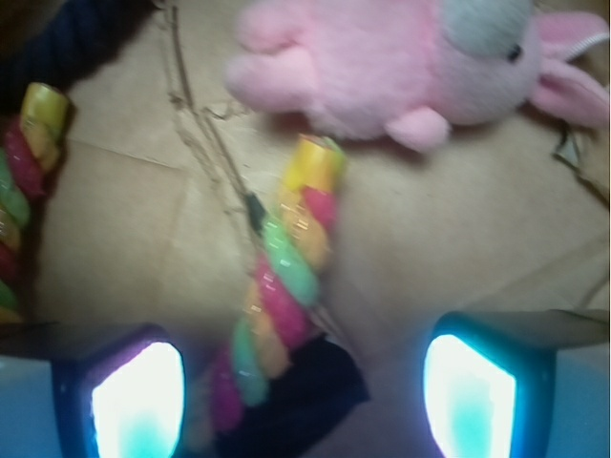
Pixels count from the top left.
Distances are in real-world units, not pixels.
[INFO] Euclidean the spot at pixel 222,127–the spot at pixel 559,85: 10.0 cm
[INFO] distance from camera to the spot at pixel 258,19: 7.4 cm
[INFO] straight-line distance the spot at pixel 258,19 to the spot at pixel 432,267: 8.5 cm
